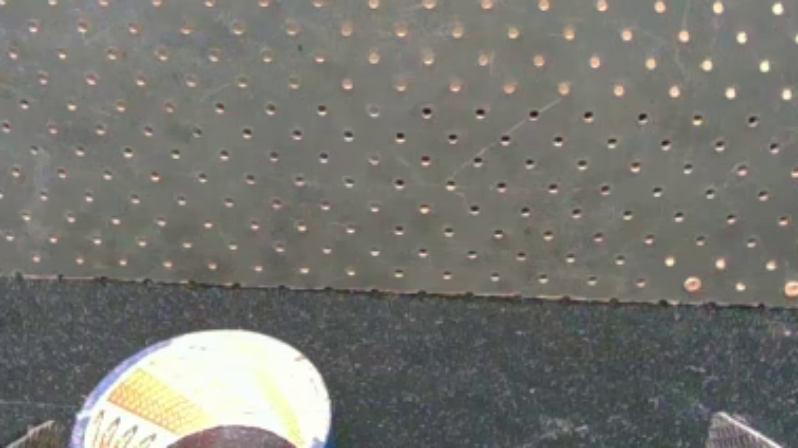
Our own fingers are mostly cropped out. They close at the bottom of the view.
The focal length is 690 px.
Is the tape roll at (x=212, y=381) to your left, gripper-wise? yes
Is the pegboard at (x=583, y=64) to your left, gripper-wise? no
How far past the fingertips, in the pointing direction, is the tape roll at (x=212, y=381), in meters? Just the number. 0.145
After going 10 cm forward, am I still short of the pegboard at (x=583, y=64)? yes
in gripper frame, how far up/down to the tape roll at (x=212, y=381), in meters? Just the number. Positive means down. 0.122
